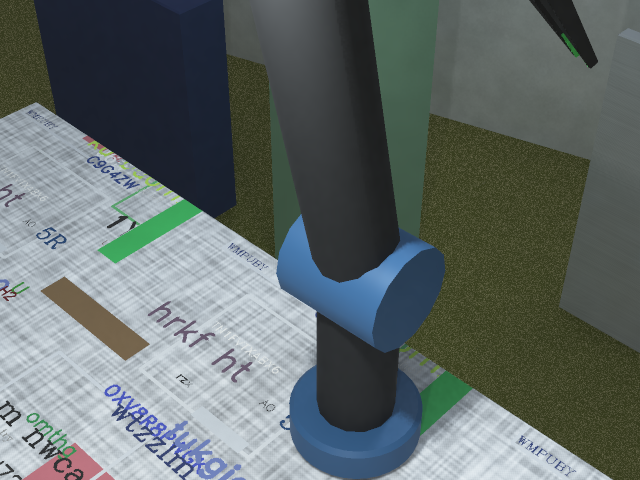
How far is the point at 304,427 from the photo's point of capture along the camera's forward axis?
2.743 ft

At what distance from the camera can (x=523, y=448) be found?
0.86m

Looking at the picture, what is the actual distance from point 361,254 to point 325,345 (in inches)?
4.66

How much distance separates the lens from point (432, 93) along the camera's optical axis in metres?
2.89

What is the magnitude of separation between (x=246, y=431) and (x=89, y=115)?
6.354 feet

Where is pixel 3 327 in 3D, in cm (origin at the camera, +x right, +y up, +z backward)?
(-30.4, -8.4, -97.2)

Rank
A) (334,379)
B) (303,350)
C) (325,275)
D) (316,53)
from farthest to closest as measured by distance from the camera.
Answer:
(303,350)
(334,379)
(325,275)
(316,53)

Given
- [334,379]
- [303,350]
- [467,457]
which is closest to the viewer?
[334,379]

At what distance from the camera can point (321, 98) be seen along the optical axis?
0.58 meters

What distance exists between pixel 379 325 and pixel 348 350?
2.43 inches

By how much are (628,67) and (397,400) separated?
1.23 metres

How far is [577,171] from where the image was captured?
272.2 cm

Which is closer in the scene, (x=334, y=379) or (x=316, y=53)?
(x=316, y=53)

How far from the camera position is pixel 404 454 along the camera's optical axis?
84.0 cm

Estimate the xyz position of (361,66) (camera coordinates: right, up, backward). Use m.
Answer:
(0.024, 0.099, -0.580)

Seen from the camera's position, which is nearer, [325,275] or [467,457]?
[325,275]

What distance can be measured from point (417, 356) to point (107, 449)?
293mm

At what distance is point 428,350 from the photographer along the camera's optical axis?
222.1cm

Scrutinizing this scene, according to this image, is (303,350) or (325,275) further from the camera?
(303,350)

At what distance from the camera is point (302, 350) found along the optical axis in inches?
37.39

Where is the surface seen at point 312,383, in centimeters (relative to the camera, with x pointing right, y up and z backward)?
(-0.6, -12.4, -87.2)

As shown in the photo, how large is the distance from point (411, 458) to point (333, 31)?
1.418 ft

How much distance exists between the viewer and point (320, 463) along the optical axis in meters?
0.83
